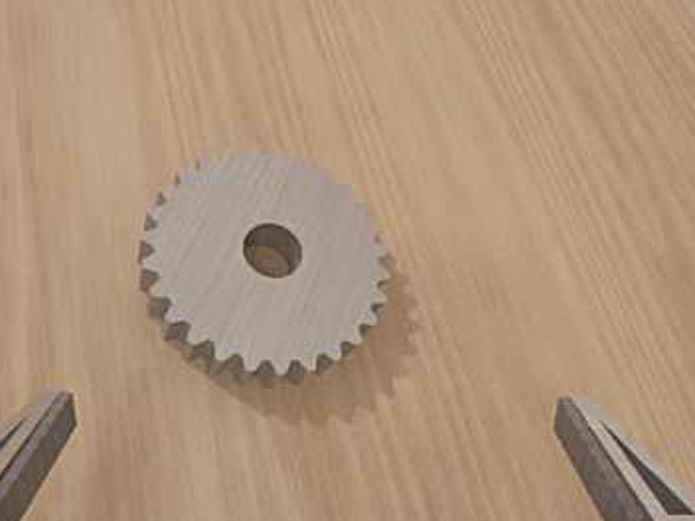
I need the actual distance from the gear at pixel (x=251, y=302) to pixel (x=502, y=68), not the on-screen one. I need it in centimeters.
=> 13.0
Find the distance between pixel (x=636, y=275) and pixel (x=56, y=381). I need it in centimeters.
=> 15.8
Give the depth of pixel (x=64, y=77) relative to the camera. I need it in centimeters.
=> 15.1
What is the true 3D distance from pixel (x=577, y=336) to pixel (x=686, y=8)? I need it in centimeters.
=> 18.5
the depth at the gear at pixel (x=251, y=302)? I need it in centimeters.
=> 13.0
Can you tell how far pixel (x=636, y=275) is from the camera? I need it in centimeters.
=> 18.9
